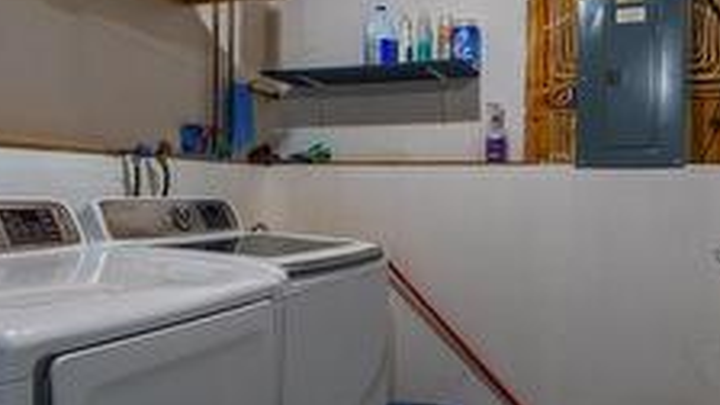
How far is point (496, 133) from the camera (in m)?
2.801
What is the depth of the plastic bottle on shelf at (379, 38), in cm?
292.6
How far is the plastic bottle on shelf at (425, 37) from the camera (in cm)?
288.1
